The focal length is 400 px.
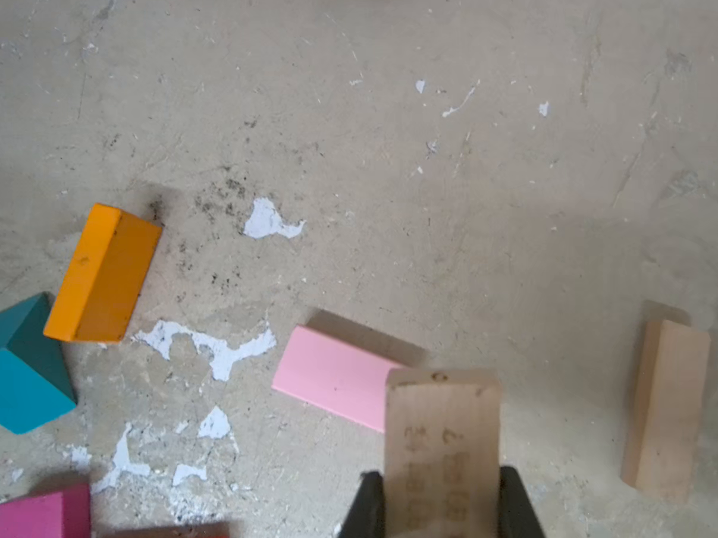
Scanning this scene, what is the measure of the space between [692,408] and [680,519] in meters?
0.052

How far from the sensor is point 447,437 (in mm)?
78

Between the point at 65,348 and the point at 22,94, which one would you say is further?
the point at 22,94

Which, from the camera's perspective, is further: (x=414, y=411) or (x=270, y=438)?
(x=270, y=438)

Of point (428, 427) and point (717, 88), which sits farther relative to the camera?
point (717, 88)

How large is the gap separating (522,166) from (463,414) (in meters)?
0.170

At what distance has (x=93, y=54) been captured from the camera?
0.259 metres

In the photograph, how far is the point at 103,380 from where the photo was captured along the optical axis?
223 mm

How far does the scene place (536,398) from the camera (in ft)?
0.615

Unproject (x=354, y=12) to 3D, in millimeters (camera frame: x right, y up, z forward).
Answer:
(0, 142, 241)

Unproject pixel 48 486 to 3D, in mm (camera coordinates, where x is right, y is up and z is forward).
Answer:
(-142, -96, 218)

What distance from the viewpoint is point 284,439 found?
0.668 feet

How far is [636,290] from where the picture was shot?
18.8 cm

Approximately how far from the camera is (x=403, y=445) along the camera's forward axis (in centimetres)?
7.9

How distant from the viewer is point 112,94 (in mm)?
252

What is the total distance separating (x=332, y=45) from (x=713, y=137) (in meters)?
0.225

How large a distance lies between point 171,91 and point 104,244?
0.094m

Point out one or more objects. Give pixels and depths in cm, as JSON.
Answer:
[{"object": "tan plank", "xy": [441, 444], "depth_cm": 7.8}, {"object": "pink block", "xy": [338, 375], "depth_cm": 19.0}]
